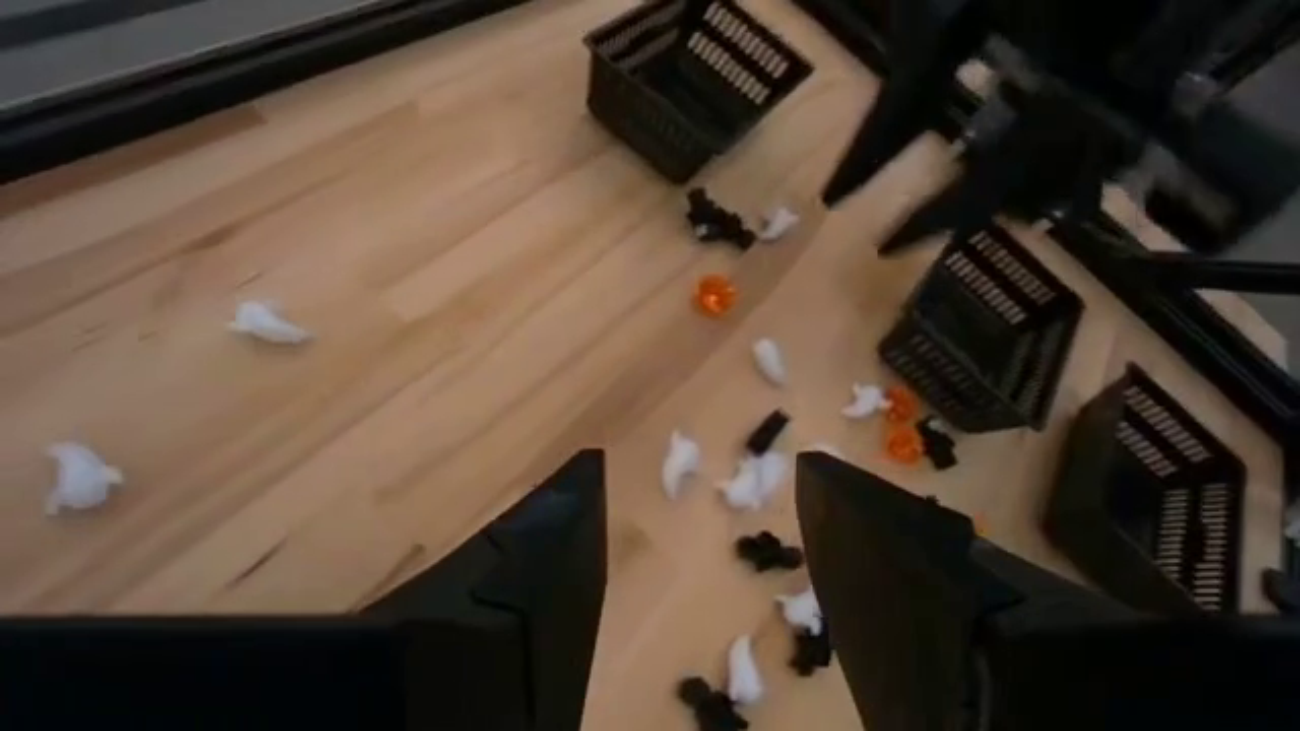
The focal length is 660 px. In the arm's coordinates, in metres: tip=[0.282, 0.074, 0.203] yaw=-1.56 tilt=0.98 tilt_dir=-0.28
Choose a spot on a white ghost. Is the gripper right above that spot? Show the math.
White ghost: at (88, 476)
Going straight down, the gripper lands at: (480, 668)
Gap right in the image ≈ -0.157 m
Gap up in the image ≈ 0.056 m
Image right, in the arm's axes = (cos(yaw), sin(yaw)) = (cos(-1.56), sin(-1.56)) = (0.011, -1.000)
Image up, in the arm's axes = (-sin(yaw), cos(yaw)) = (1.000, 0.011)
Move = gap right * image right + gap up * image up = -0.157 * (0.011, -1.000) + 0.056 * (1.000, 0.011) = (0.054, 0.158) m
New position = tip + move = (0.282, 0.074) + (0.054, 0.158) = (0.336, 0.232) m
Distance to move = sqrt(0.054^2 + 0.158^2) = 0.167 m
Lined up (within 0.02 m)? 0.167 >= 0.02, so no
